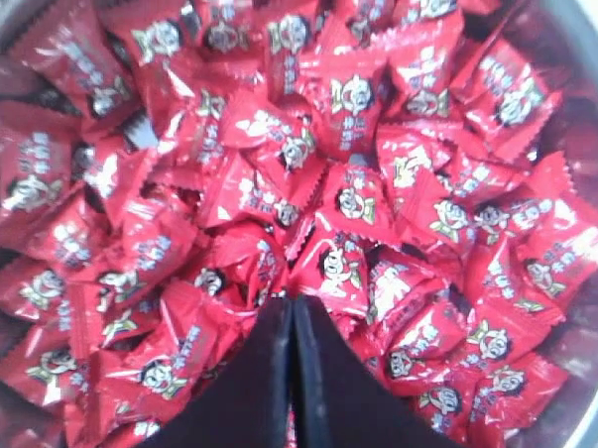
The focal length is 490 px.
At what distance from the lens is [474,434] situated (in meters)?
0.176

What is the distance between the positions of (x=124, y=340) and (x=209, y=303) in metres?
0.031

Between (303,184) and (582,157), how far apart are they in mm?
98

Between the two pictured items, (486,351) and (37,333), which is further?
(486,351)

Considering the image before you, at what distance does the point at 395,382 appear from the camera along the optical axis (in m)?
0.176

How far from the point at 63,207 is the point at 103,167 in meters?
0.018

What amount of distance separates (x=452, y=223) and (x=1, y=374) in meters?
0.152

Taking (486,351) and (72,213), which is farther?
(486,351)

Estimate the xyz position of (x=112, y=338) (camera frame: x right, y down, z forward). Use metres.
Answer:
(-0.061, 0.037, 0.162)

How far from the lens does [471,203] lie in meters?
0.171

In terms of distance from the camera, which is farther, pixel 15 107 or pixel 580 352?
pixel 580 352

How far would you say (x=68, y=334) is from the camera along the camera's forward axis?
16.1cm

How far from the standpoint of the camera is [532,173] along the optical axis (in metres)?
0.179

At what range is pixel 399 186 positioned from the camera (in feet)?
0.570

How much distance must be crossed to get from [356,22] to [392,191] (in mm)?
60

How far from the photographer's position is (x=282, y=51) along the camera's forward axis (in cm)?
16.1

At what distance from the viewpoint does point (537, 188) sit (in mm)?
178

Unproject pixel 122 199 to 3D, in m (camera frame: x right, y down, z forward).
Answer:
(-0.057, -0.008, 0.159)

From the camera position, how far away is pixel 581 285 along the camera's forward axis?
0.577 feet

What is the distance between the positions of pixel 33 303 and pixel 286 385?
114mm

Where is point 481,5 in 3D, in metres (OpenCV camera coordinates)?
(0.060, -0.071, 0.158)
